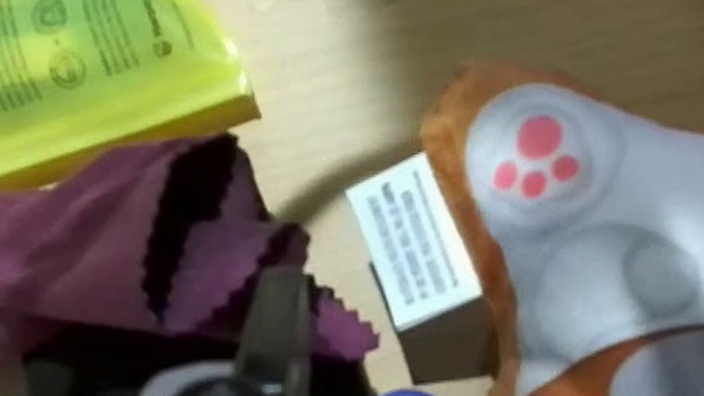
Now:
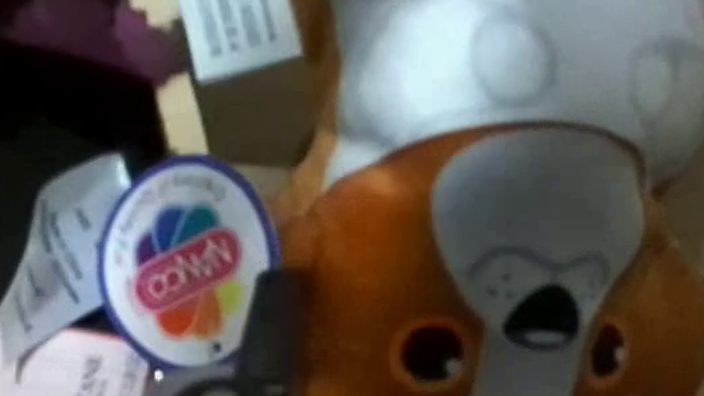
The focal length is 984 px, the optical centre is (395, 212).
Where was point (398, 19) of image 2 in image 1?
[560, 255]
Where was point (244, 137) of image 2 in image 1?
[441, 370]
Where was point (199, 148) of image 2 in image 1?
[404, 383]
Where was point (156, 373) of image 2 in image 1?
out of view
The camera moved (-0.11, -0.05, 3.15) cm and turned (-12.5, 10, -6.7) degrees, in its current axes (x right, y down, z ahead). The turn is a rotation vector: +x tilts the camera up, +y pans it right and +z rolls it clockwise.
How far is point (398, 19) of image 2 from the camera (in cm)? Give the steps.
In image 1: (560, 255)
Lens distortion: small
With the camera's turn undone = (560, 255) rotated by (12.5, -10, 6.7) degrees = (394, 48)
Shift in y = 48 - 19 = 29 px
Pixels from centre = 48 - 212 = -164 px
Depth = (focal length * move down - pixels from centre * move ahead) / shift = (984 * (-0.05) - (-164) * 3.15) / 29 = (-49.2 - (-516.6)) / 29 = 467.4 / 29 = 16.1 cm
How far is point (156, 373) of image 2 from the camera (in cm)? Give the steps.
In image 1: out of view, so can't triangulate
Depth ~ 16.6 cm
